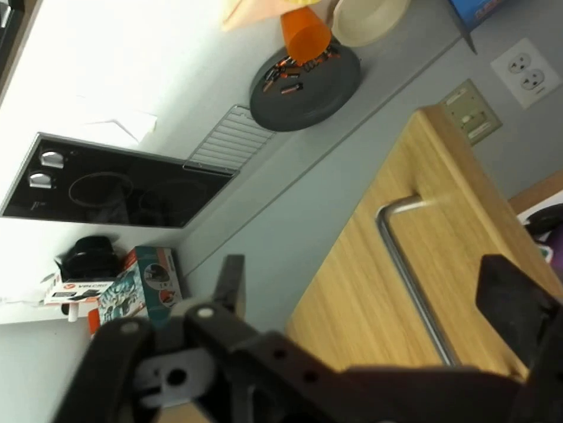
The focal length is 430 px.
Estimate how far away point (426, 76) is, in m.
0.884
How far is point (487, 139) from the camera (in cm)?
80.0
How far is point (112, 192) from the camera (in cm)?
111.7
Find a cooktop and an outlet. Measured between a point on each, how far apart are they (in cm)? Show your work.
Cooktop: at (87, 182), depth ≈ 104.8 cm
Outlet: at (523, 68), depth ≈ 76.0 cm
Difference across the image ≈ 90.8 cm
Depth difference = 104.8 - 76.0 = 28.8 cm
Straight-line distance = √(difference across the image² + depth difference²) = √(90.8² + 28.8²) = 95.3 cm
